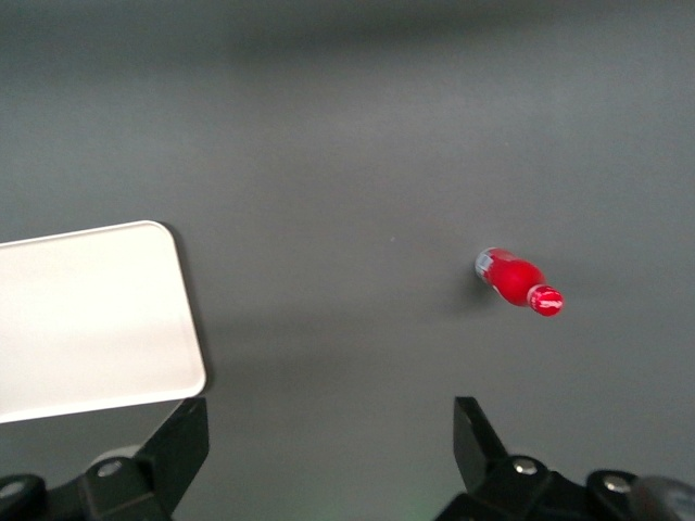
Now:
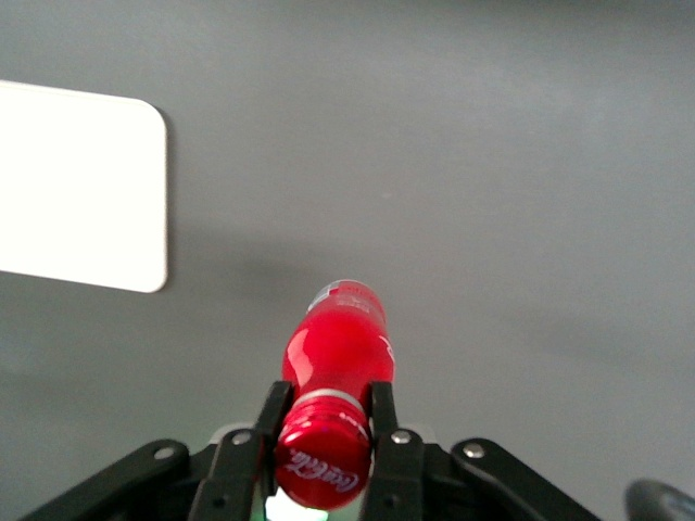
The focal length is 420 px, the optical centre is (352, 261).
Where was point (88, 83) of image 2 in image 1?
[94, 218]
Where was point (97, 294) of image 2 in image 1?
[143, 413]
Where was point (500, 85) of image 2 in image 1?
[464, 111]
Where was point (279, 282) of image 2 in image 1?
[314, 351]
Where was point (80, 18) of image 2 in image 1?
[76, 165]
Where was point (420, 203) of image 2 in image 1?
[425, 237]
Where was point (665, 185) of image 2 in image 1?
[647, 153]
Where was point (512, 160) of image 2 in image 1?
[497, 173]
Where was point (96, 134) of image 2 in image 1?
[110, 261]
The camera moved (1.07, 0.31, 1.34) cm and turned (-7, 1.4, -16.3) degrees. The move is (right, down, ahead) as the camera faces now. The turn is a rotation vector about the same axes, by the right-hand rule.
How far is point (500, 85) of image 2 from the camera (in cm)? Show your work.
Match in image 1: (464, 111)
Lens distortion: small
Without the rotation = (464, 111) rotated by (7, -1.4, 16.3) degrees = (505, 91)
Disparity in y = 91 - 85 = 6 px, too small to triangulate
Estimated depth ≈ 51.1 cm
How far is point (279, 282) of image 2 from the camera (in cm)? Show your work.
Match in image 1: (314, 351)
Lens distortion: small
Without the rotation = (314, 351) rotated by (7, -1.4, 16.3) degrees = (288, 284)
Disparity in x = 288 - 279 = 9 px, too small to triangulate
Estimated depth ≈ 59.6 cm
